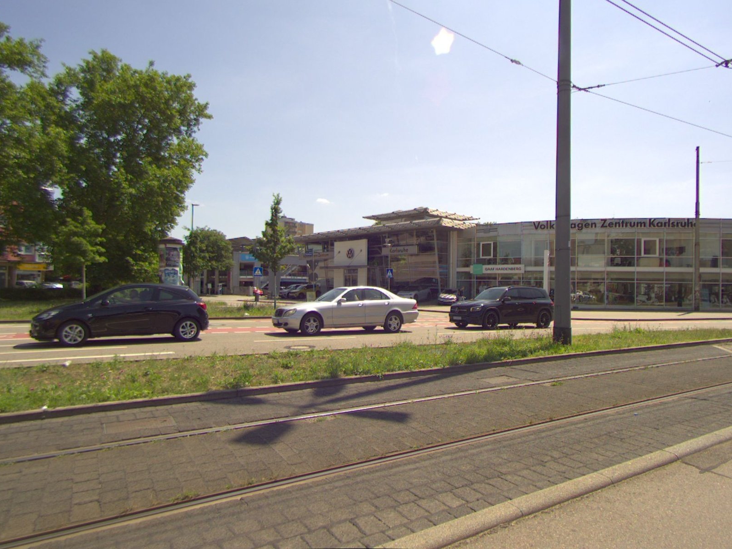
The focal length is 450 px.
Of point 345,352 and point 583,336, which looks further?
point 583,336

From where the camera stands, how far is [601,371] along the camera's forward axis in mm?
7859

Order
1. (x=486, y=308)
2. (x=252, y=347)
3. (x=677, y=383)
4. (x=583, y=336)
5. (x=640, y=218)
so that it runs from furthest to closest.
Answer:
(x=640, y=218)
(x=486, y=308)
(x=583, y=336)
(x=252, y=347)
(x=677, y=383)

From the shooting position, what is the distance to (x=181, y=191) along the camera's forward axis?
129 feet

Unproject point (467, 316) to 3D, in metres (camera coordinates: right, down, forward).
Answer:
(3.75, 1.50, 16.73)

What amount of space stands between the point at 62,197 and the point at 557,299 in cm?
3444

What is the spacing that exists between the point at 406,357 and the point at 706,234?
40046 mm

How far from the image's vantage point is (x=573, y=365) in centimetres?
831

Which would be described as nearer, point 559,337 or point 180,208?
point 559,337

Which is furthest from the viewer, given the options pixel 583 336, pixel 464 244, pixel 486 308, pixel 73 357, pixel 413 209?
pixel 413 209

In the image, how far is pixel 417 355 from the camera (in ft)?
25.6

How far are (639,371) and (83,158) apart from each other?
32.9 meters

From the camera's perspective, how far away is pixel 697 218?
121 feet

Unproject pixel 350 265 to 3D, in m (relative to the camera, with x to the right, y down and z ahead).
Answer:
(-1.74, -0.98, 50.37)

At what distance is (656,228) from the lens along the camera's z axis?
124 ft

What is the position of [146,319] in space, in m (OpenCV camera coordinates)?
(-5.45, 1.08, 11.08)

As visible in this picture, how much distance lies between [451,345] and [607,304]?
33.1 metres

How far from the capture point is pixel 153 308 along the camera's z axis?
36.6ft

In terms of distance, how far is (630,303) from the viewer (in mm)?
37188

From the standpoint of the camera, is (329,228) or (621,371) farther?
(329,228)

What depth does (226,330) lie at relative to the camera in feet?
46.1

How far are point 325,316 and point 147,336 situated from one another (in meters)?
4.99

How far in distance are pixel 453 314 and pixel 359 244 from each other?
32.0 meters
